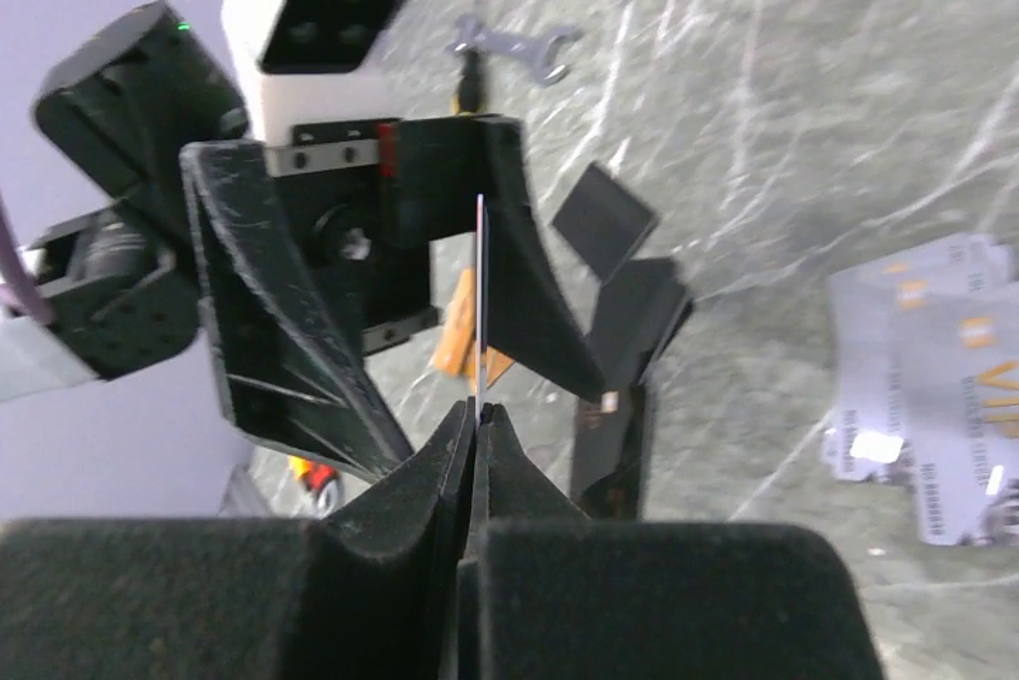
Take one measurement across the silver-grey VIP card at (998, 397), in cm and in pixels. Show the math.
Actual size ≈ 8.6 cm
Edges: (985, 296), (1017, 544)
Size in the image = √((1017 - 985)² + (544 - 296)²) = 250 px
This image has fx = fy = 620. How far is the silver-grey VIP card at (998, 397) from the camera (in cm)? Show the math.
Depth = focal length × actual size / size in the image = 620 × 8.6 / 250 = 21.3 cm
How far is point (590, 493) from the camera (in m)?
0.350
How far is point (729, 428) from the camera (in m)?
0.297
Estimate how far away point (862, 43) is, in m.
0.292
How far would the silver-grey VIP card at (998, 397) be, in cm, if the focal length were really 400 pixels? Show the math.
Depth = focal length × actual size / size in the image = 400 × 8.6 / 250 = 13.8 cm
